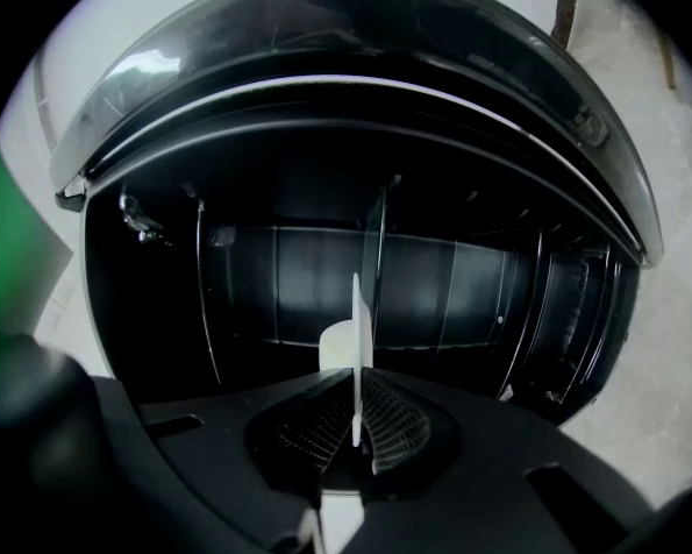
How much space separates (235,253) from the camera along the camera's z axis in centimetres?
38.4

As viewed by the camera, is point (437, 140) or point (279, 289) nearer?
point (437, 140)

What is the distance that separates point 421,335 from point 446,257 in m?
0.202

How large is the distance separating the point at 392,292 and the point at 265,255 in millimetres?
301

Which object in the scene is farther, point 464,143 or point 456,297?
point 456,297

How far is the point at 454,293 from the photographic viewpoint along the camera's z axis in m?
0.382

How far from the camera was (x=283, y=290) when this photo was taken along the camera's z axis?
1.306 feet

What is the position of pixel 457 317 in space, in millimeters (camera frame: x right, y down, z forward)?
(286, 103, 394)

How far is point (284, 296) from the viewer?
0.401 metres

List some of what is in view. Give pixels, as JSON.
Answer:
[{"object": "plate", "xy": [357, 355]}, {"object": "pale food", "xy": [334, 346]}]

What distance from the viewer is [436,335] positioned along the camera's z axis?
0.406m

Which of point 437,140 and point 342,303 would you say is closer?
point 437,140

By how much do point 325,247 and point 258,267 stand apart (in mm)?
164

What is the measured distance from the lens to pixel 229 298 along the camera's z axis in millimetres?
406

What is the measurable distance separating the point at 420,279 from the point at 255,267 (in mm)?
384

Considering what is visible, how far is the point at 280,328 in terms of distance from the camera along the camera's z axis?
1.367ft

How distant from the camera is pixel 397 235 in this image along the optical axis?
36.0cm

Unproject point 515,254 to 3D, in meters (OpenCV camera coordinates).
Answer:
(0.453, -0.063, 0.350)
